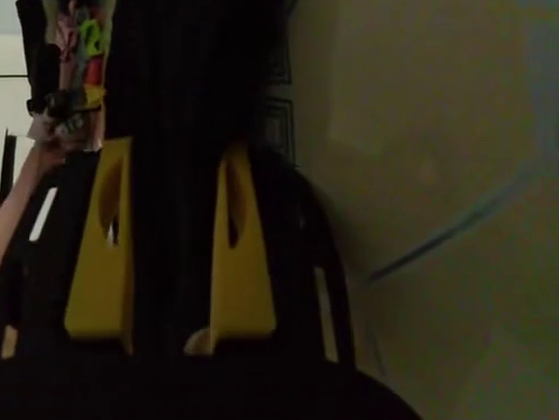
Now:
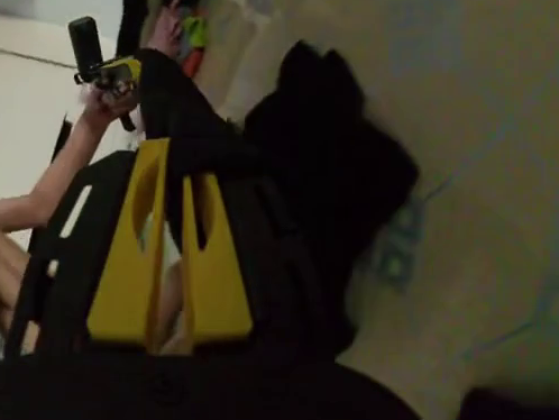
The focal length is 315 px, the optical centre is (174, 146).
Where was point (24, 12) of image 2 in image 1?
out of view
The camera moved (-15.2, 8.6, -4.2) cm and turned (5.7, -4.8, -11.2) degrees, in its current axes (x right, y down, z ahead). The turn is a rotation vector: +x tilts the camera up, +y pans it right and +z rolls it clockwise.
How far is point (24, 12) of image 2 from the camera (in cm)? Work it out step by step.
Same point in image 1: out of view, so can't triangulate
Estimated depth ≈ 211.1 cm
